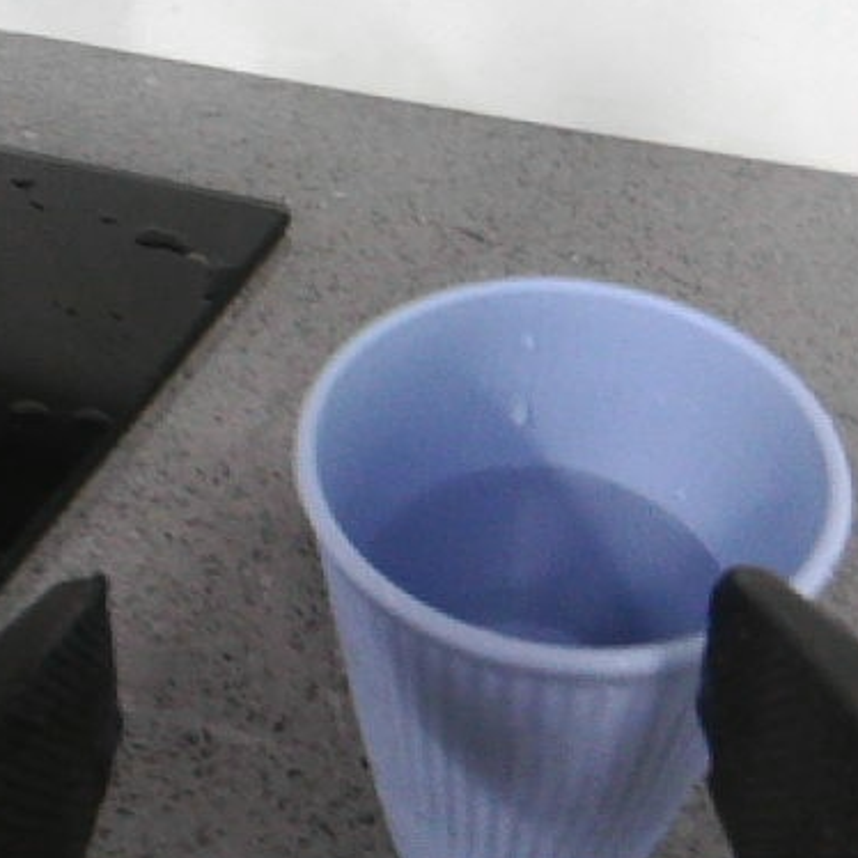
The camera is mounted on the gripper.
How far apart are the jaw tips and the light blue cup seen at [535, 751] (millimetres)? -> approx 52 millimetres
